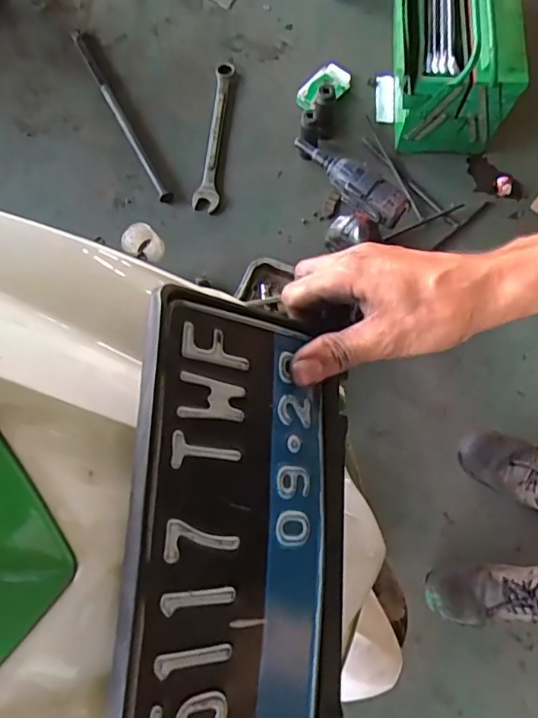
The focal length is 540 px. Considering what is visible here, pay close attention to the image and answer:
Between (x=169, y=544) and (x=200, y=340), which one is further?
(x=200, y=340)

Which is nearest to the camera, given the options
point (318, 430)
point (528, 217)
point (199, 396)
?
point (199, 396)

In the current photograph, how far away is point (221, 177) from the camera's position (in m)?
1.216

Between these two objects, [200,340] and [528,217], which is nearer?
[200,340]

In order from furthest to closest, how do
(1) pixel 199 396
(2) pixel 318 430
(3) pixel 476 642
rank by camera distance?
(3) pixel 476 642
(2) pixel 318 430
(1) pixel 199 396

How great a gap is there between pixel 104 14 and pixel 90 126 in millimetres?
300

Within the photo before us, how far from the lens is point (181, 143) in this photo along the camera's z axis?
122.5 centimetres

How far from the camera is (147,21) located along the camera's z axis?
4.324 ft

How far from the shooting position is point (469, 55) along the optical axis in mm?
1013

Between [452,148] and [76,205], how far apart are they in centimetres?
85.1

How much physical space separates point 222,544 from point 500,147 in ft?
3.954

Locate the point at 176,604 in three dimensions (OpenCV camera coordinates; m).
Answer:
(-0.043, 0.113, 0.251)

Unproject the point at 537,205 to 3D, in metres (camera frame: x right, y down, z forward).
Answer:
(0.572, -0.326, 1.156)

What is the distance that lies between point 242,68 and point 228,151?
0.211 m

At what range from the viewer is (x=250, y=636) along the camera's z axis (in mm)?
274

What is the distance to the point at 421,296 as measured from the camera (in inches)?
12.01

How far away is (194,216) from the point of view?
1193 millimetres

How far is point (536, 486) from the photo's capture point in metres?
0.960

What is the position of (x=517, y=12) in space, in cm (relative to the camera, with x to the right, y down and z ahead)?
(50.1, -69.7, 109.3)

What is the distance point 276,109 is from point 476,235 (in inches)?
21.27

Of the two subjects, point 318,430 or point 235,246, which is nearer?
point 318,430

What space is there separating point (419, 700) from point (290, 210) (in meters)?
0.977

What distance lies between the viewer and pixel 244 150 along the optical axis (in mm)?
1235
